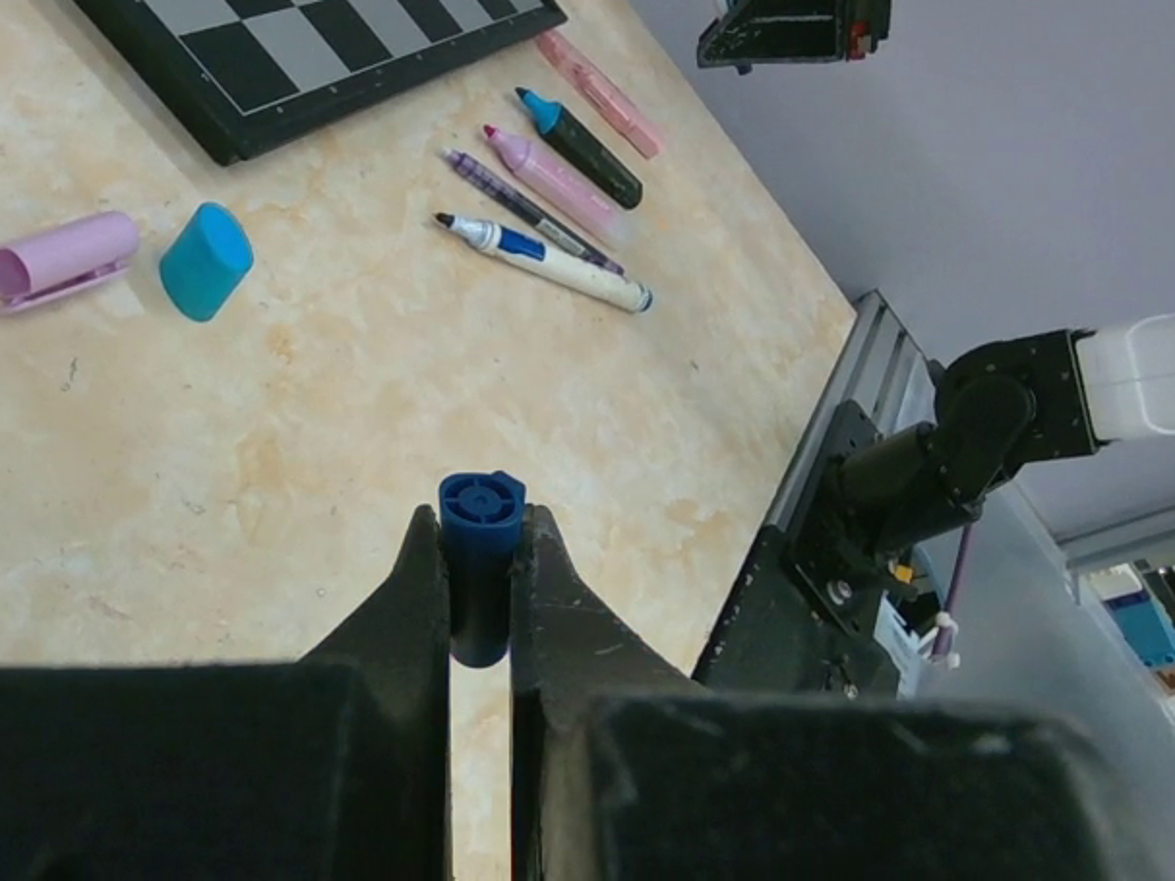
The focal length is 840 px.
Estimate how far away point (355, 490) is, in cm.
28.7
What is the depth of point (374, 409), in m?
0.308
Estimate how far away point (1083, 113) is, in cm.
62.3
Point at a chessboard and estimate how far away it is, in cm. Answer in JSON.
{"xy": [273, 39], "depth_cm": 33.1}
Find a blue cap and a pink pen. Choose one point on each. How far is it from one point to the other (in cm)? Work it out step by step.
Blue cap: pixel (206, 262), depth ~ 25.7 cm
Pink pen: pixel (541, 173), depth ~ 44.0 cm
Difference across the image ~ 14.0 cm
Depth difference = 44.0 - 25.7 = 18.3 cm
Distance = sqrt(difference across the image**2 + depth difference**2) = sqrt(14.0**2 + 18.3**2) = 23.0 cm
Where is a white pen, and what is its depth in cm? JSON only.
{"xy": [525, 252], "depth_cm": 39.6}
